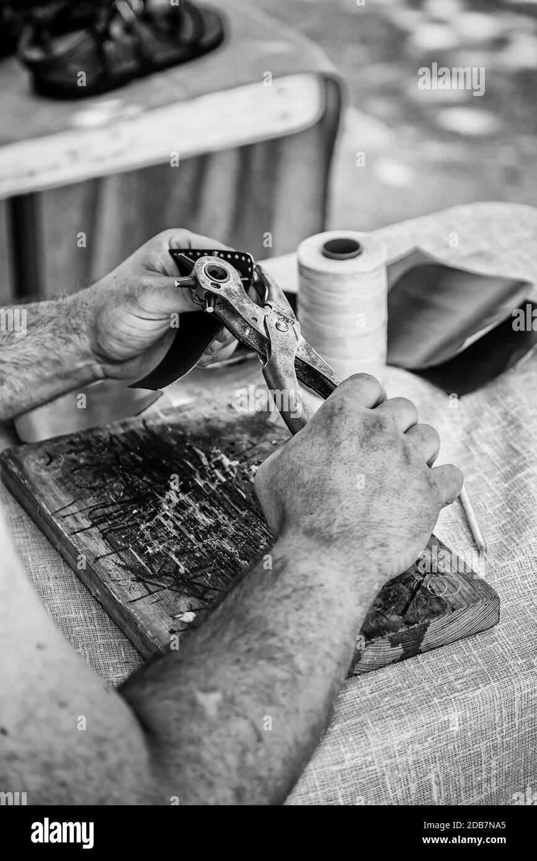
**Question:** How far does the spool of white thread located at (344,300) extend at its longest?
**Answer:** About 0.116 metres

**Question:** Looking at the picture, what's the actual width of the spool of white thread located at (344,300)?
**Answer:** About 0.073 metres

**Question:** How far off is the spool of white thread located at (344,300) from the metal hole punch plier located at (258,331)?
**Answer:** About 0.143 metres

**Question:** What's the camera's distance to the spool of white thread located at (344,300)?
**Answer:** About 1.161 metres

